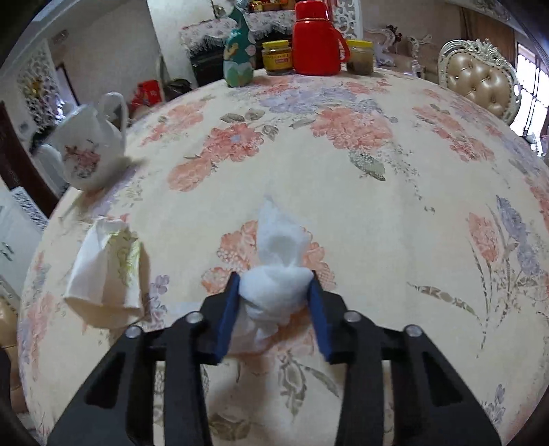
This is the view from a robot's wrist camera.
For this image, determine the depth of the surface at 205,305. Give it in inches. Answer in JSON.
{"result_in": 3.5}
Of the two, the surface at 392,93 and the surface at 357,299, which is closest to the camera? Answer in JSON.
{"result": "surface at 357,299"}
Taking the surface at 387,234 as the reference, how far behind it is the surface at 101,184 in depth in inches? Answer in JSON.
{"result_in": 4.4}
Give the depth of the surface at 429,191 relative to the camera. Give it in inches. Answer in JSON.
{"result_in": 6.6}
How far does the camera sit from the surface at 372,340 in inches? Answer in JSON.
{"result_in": 2.5}
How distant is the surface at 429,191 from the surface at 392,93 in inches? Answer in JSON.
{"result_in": 13.2}
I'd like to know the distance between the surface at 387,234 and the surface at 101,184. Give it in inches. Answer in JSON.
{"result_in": 15.7}
